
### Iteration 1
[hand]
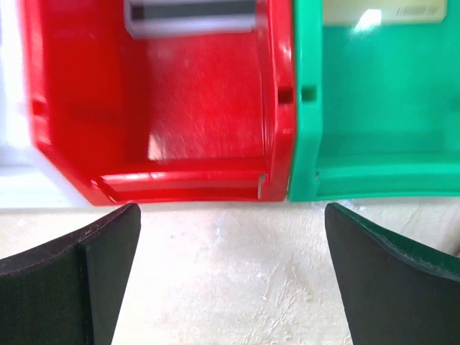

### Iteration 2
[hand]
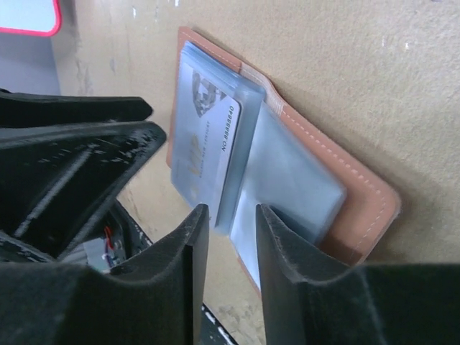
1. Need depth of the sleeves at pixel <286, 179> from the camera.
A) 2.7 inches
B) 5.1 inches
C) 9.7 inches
B)
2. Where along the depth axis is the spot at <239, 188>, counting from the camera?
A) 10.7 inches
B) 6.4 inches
B)
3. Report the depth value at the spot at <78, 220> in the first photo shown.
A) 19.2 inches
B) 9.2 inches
B)
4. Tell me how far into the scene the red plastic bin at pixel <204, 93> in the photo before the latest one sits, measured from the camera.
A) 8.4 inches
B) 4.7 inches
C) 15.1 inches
A)
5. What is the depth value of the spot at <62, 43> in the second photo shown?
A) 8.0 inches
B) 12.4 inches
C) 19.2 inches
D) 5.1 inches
C)
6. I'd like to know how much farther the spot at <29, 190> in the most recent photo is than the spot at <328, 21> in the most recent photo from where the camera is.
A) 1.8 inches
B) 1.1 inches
B)
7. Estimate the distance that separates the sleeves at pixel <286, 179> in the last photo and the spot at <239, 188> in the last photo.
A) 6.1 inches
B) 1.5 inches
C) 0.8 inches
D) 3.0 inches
B)
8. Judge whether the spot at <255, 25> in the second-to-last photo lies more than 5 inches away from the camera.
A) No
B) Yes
B)
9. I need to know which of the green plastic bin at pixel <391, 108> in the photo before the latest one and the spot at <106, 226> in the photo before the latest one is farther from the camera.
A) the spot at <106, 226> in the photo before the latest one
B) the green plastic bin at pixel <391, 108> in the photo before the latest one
B)
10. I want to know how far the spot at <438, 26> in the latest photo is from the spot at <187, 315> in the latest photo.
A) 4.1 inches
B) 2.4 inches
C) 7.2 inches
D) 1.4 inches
A)
